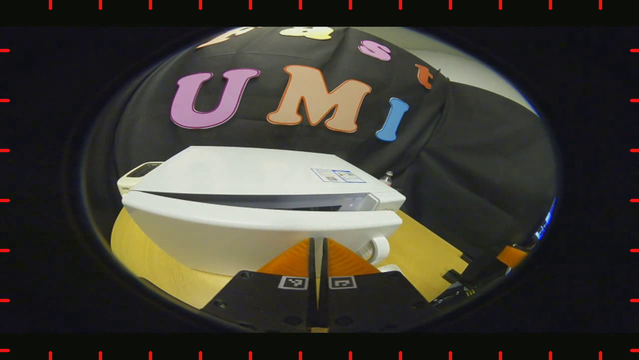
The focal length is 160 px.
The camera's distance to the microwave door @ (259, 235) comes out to 123 mm.
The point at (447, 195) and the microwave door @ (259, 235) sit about 954 mm from each other.
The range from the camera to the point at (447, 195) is 687 mm.
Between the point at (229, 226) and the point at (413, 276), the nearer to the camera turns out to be the point at (229, 226).
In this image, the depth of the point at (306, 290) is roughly 62 mm.
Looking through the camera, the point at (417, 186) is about 783 mm away.
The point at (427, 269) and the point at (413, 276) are 66 mm apart.
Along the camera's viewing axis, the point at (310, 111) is 486 mm out.
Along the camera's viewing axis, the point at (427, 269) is 325 mm out.
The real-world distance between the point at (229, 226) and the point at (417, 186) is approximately 915 mm.
